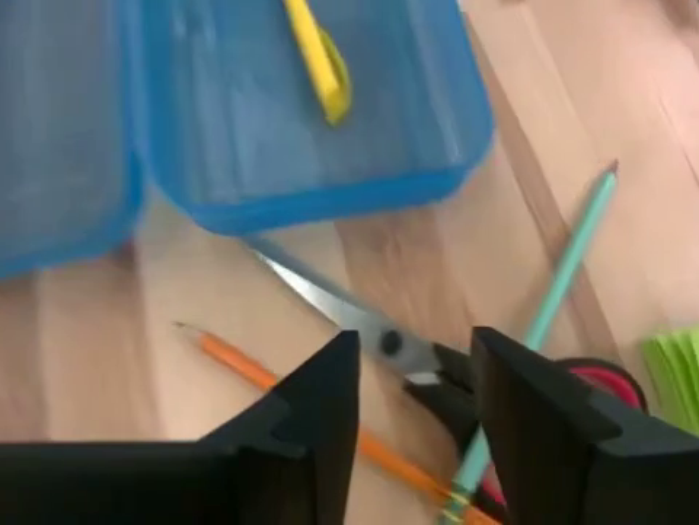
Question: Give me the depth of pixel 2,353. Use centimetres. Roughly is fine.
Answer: 20

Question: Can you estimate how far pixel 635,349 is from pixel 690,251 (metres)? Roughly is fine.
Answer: 0.06

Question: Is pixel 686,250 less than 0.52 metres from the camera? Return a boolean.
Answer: true

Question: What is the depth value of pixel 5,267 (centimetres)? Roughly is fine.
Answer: 19

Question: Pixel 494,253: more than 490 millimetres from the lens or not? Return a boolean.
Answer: false

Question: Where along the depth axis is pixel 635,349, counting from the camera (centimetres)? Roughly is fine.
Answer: 20

